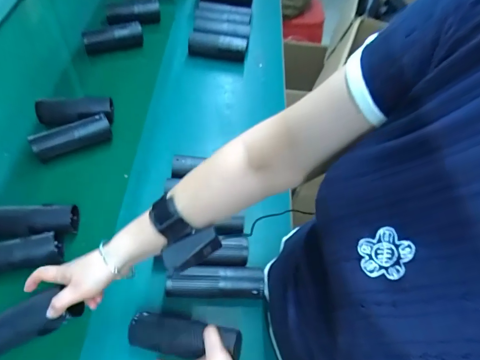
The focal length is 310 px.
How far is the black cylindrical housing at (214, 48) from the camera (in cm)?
89.7
